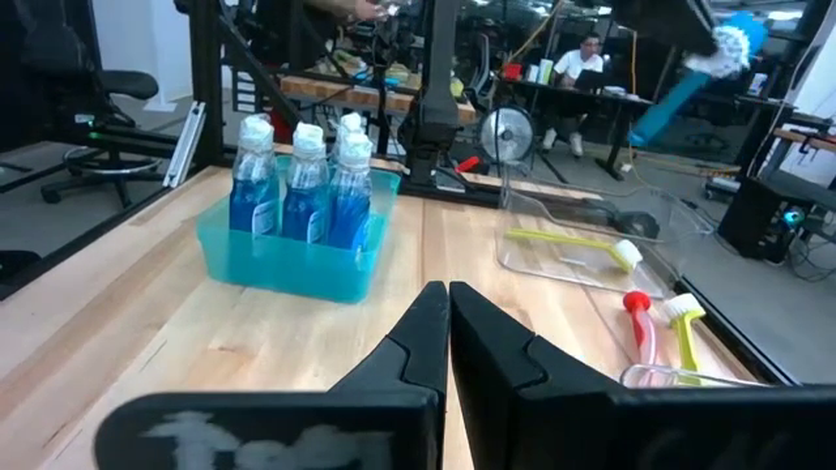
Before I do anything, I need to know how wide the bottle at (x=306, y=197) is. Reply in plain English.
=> The bottle at (x=306, y=197) measures 37 mm across.
